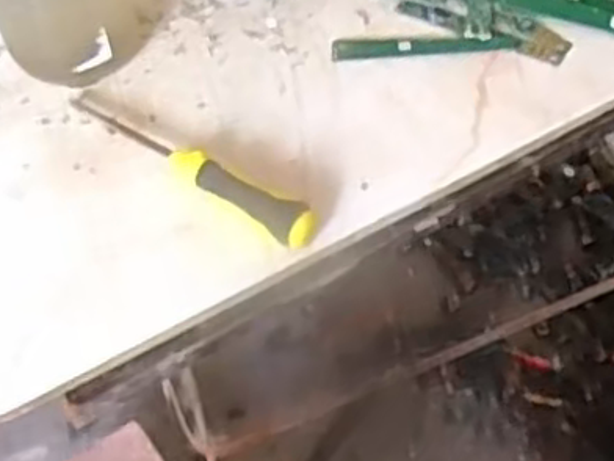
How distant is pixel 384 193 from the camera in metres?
0.501

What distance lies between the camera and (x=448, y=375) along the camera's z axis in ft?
2.980

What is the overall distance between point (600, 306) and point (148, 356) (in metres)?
0.576

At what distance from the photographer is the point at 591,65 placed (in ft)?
1.774

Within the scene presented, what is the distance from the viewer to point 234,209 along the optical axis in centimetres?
48.9

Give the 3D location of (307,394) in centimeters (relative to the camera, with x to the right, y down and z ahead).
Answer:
(0.1, 14.4, 92.2)

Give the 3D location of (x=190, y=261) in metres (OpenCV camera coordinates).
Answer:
(-0.054, 0.014, 0.482)

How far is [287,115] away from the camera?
0.531m

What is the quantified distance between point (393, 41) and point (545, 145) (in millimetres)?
101

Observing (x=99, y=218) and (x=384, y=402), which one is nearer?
(x=99, y=218)

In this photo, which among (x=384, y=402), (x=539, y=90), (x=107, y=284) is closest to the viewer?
(x=107, y=284)

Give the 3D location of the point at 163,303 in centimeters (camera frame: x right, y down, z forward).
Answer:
(-6.4, 3.3, 47.4)

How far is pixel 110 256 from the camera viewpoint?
1.600 feet

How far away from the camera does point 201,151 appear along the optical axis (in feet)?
1.638

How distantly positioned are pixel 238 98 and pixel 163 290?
0.394ft

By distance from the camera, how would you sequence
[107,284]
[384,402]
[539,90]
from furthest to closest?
[384,402] → [539,90] → [107,284]

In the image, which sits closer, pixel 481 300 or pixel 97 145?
pixel 97 145

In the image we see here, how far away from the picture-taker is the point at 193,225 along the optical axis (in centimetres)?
49.2

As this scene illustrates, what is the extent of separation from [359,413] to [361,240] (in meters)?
0.438

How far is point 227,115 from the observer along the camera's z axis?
533 mm

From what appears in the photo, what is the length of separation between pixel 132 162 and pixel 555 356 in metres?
0.525

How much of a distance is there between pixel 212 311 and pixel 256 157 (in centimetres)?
8.5
